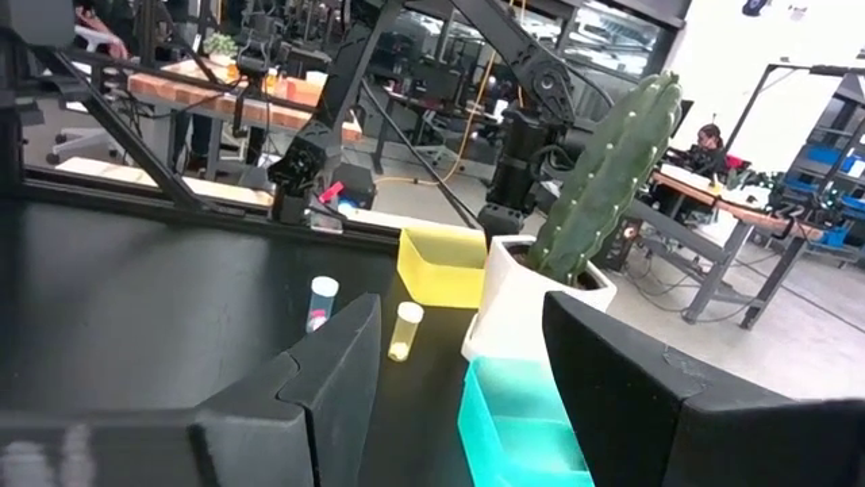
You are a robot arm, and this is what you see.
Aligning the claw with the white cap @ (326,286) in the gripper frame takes 11.9 cm left and 15.1 cm down.
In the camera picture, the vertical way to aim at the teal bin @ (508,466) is down.
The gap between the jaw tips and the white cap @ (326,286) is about 37.3 cm.
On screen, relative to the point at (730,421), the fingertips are higher.
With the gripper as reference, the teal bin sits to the right.
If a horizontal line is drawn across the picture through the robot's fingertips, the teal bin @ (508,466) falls below it.
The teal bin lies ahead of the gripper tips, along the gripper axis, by 13.9 cm.
